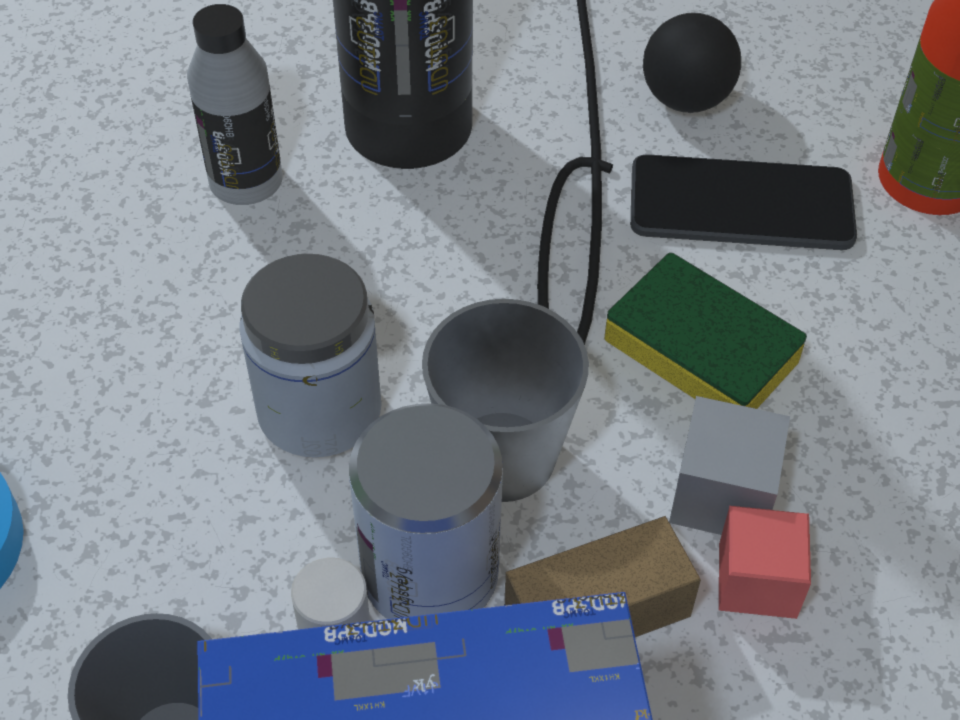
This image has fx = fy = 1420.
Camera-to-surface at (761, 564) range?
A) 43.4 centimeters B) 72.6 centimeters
B) 72.6 centimeters
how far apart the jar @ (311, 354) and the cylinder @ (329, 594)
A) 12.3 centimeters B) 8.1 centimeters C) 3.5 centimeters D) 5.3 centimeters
A) 12.3 centimeters
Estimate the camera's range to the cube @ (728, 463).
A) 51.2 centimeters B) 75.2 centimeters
B) 75.2 centimeters
